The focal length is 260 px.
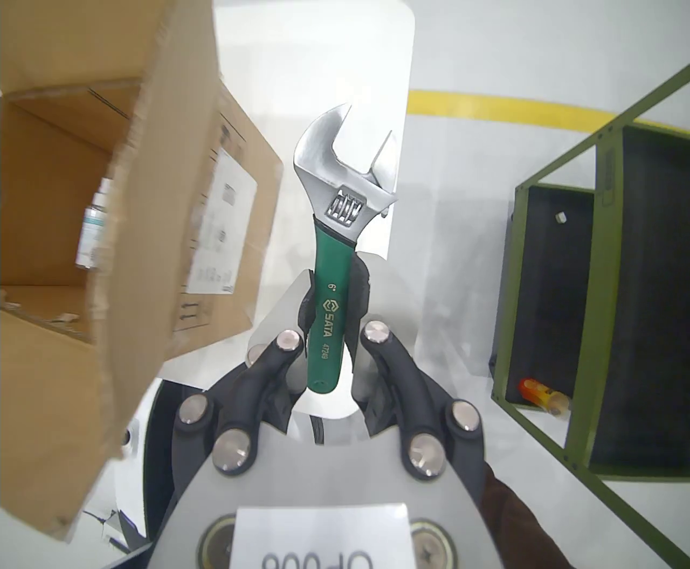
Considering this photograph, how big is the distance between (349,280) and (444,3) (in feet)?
4.608

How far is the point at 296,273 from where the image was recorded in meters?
0.353

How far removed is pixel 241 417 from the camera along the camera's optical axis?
0.064 meters

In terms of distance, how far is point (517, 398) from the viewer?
2.416ft

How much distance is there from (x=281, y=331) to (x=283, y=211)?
0.291 m

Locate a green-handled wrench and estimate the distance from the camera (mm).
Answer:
(345,177), 109 mm

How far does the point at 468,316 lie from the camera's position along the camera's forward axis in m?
0.883

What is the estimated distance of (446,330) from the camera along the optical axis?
89.3 centimetres

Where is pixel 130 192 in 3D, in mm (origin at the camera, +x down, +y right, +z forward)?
(-36, -85, 105)

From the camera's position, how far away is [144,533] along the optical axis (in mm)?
654

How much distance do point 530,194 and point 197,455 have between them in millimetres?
950

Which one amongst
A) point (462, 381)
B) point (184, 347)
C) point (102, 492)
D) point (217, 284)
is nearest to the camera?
point (184, 347)

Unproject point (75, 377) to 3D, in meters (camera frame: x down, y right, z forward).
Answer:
(0.074, -0.190, 0.180)

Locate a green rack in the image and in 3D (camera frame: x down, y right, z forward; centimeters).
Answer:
(555,302), at (7.6, 66.1, 72.6)

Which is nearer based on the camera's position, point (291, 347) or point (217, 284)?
point (291, 347)

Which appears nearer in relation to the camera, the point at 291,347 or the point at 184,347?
the point at 291,347

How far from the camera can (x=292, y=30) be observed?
0.359m

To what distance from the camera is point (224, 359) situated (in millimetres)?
367

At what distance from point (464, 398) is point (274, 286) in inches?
33.79
